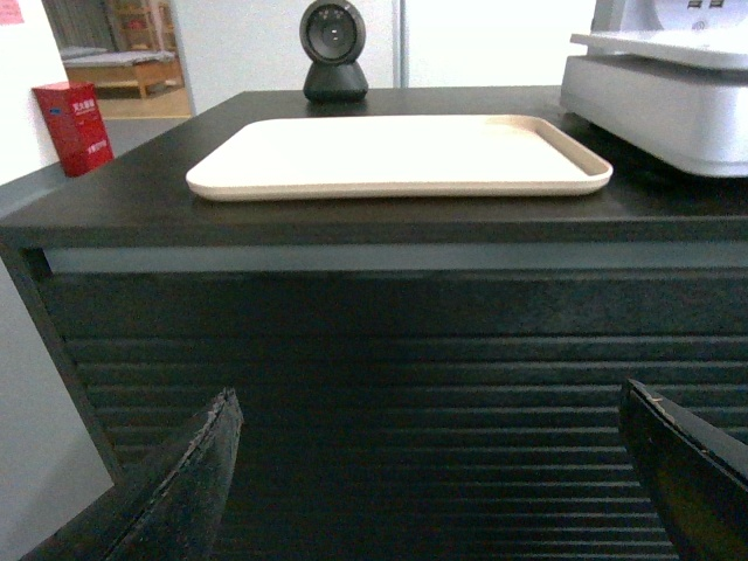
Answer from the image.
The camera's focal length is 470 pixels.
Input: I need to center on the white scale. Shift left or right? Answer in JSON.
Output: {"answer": "right"}
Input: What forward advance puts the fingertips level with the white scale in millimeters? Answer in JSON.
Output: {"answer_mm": 243}
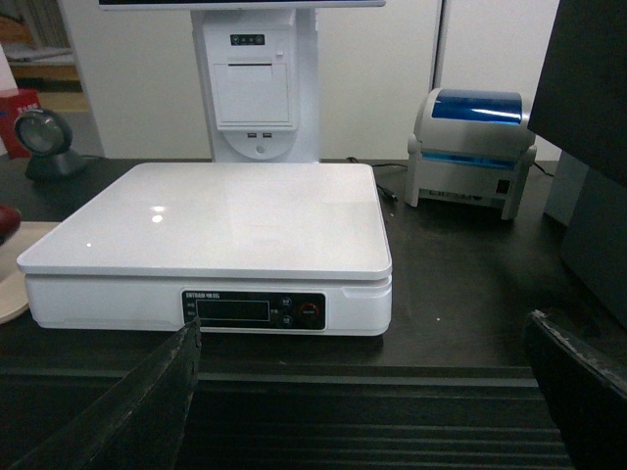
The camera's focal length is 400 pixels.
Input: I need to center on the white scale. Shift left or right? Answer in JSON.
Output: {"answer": "left"}
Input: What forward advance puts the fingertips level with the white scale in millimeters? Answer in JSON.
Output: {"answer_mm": 218}
